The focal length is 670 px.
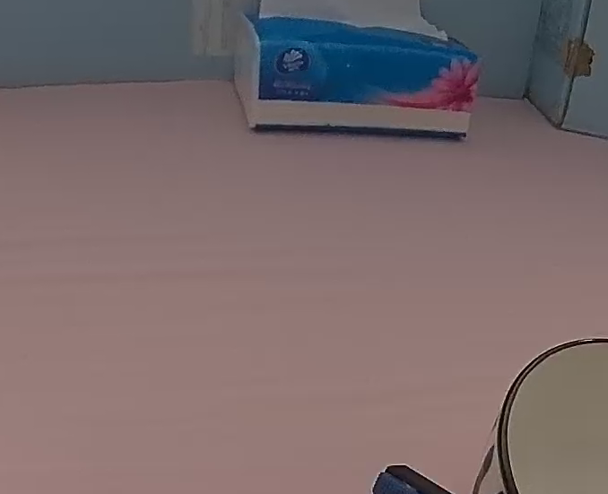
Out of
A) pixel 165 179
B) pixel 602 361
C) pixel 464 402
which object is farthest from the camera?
pixel 165 179

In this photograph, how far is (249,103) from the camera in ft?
1.429

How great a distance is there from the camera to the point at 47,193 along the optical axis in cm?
34.3

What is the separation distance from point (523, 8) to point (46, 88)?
1.313 feet

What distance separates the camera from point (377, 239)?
341 mm

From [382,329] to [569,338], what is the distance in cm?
9.3

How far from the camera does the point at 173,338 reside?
0.257 m

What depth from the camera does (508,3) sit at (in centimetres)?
53.0

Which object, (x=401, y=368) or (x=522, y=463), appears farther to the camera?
(x=401, y=368)

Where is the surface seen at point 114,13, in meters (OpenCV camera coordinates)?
(-0.135, -0.178, 0.469)

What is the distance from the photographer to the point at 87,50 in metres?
0.477

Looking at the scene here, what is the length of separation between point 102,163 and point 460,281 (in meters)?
0.212

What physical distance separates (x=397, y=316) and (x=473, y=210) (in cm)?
12.4

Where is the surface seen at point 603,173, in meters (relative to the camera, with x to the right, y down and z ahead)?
(0.228, -0.059, 0.471)

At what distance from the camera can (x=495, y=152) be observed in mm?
463

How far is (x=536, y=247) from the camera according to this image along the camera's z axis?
36.0cm

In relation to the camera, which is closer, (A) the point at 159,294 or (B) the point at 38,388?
(B) the point at 38,388

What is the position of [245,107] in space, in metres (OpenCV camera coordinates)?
(-0.038, -0.097, 0.457)

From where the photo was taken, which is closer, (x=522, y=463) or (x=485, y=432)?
(x=522, y=463)

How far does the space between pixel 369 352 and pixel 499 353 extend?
60mm

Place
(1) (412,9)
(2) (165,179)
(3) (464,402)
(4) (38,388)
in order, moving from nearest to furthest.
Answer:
(4) (38,388) < (3) (464,402) < (2) (165,179) < (1) (412,9)

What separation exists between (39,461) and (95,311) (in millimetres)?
81

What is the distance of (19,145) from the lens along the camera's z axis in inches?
15.35
